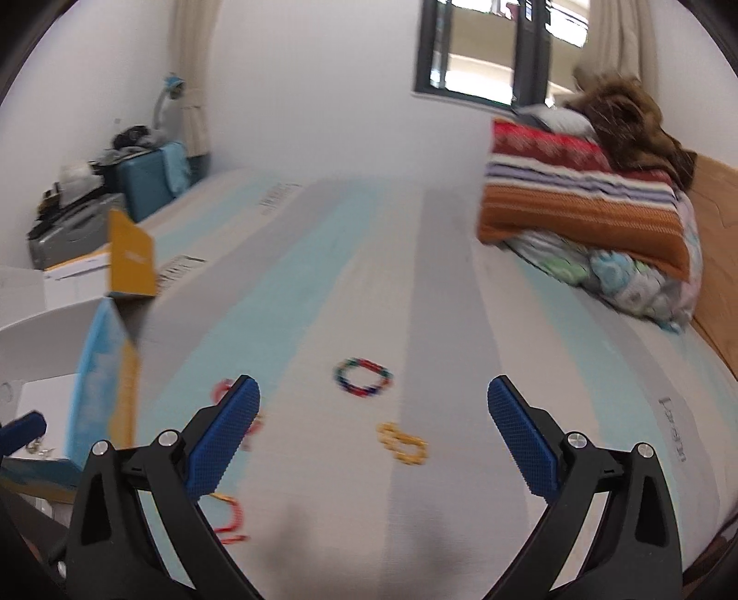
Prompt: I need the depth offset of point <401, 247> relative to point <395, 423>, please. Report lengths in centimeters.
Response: 40.2cm.

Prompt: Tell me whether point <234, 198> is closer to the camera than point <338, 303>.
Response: No.

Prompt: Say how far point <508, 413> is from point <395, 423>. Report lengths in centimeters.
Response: 22.8cm.

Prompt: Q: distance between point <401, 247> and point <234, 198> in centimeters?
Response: 66.9cm.

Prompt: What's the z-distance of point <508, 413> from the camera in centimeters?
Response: 9.1cm.

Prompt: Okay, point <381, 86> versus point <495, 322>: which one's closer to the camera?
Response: Point <495, 322>.

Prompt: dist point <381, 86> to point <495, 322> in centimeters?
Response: 100.5cm.

